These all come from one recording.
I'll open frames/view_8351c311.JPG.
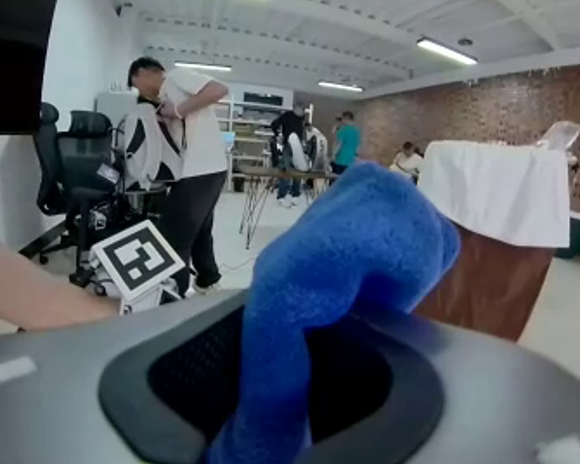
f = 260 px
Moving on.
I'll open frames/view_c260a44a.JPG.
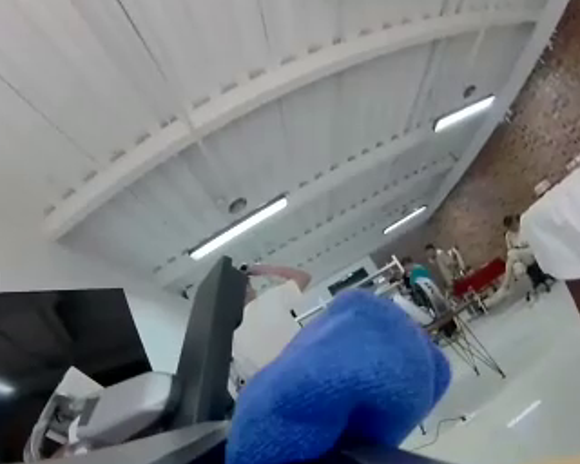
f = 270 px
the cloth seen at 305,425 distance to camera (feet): 0.2
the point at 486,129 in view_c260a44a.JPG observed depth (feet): 13.6
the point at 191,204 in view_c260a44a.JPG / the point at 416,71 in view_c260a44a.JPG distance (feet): 9.4
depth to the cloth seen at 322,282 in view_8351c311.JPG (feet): 0.3
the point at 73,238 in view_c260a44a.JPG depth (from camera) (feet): 6.9
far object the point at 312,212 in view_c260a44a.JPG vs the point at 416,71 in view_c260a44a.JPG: point at 312,212 in view_c260a44a.JPG
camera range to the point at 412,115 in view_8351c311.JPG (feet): 15.7
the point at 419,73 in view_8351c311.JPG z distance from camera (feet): 14.4
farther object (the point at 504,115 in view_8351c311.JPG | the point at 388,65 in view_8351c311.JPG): point at 388,65 in view_8351c311.JPG
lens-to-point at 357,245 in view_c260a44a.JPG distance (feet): 16.4
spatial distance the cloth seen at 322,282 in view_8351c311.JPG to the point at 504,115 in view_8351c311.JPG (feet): 15.7
